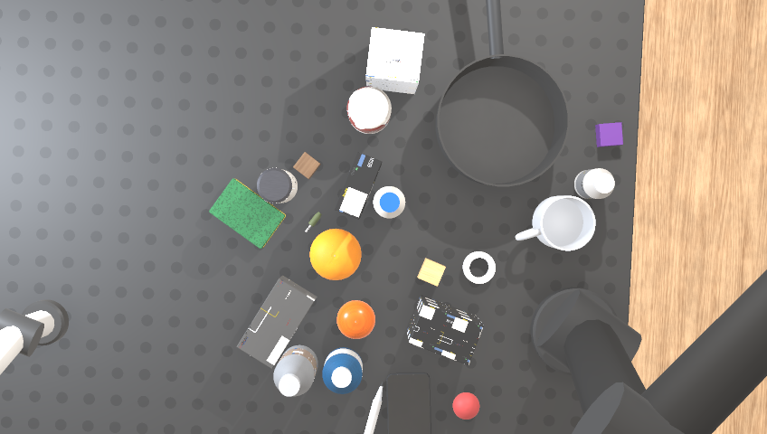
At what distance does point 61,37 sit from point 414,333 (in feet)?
2.419

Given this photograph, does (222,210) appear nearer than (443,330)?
No

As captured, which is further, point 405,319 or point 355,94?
point 405,319

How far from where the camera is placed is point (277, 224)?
1905 mm

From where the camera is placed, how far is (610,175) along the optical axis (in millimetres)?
1800

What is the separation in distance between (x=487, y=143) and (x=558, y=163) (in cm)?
11.9

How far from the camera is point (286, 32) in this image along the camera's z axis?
75.89 inches

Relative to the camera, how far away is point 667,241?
2.631m

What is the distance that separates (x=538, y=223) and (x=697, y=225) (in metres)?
0.889

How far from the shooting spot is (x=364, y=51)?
1929 millimetres

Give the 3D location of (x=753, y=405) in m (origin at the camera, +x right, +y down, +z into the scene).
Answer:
(0.809, 0.412, 2.638)

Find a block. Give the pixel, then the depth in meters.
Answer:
[609,135], 1.899 meters

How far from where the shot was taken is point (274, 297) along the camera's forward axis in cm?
185.6

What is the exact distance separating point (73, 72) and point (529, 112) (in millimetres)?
731

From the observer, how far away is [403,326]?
6.352ft

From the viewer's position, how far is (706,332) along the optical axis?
4.340 ft

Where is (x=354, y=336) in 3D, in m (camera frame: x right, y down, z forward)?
(-0.046, 0.188, 1.891)

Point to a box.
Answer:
(358,185)
